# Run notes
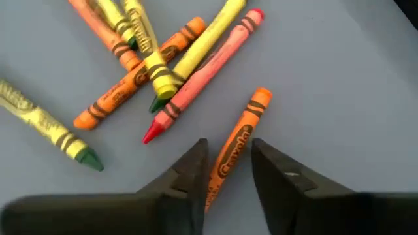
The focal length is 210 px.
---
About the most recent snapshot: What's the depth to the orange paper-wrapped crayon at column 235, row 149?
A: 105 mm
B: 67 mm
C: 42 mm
A: 105 mm
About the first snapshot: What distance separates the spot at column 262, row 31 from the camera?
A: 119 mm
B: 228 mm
A: 119 mm
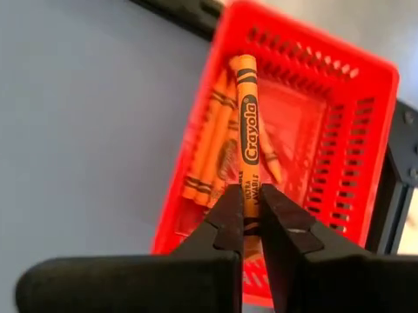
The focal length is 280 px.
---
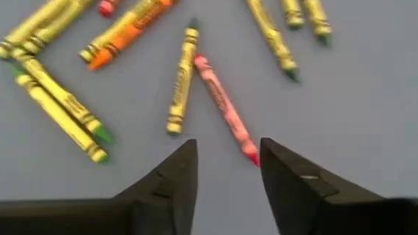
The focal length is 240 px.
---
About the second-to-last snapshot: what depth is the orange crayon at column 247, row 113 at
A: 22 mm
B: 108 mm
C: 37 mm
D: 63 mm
B: 108 mm
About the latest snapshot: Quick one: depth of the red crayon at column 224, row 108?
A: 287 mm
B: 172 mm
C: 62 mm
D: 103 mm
B: 172 mm
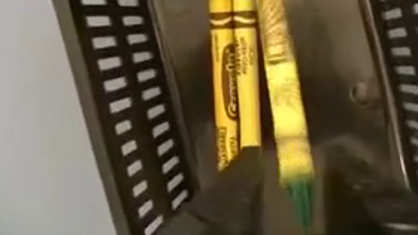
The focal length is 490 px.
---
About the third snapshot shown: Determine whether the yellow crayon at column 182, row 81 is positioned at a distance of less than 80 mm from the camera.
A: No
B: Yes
A: No
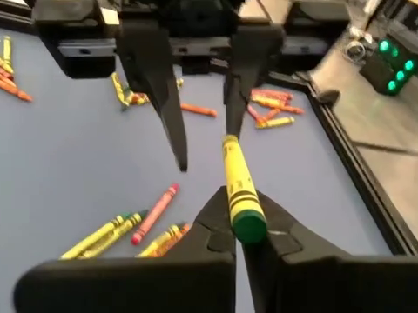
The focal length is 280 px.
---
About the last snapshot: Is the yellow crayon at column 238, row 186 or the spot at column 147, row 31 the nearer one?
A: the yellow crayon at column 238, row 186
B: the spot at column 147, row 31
A: the yellow crayon at column 238, row 186
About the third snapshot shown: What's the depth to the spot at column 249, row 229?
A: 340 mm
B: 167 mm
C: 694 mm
B: 167 mm
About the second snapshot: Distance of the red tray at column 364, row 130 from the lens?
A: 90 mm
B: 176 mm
B: 176 mm
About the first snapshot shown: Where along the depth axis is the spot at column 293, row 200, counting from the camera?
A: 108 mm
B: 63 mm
B: 63 mm
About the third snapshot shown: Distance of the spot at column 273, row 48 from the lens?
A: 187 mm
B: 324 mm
A: 187 mm
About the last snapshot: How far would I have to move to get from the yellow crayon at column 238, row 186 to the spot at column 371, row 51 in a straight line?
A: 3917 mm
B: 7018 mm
A: 3917 mm
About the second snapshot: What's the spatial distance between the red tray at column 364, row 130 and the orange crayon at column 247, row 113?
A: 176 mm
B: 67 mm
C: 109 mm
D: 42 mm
C: 109 mm
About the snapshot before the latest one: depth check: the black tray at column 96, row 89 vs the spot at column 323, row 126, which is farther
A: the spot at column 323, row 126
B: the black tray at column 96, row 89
A: the spot at column 323, row 126
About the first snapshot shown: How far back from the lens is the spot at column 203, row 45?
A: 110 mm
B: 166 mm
A: 110 mm
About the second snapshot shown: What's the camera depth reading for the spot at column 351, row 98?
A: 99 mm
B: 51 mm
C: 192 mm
C: 192 mm
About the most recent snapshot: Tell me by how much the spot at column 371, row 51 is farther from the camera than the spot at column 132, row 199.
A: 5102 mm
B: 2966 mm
B: 2966 mm
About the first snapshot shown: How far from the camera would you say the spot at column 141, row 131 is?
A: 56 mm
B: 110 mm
B: 110 mm
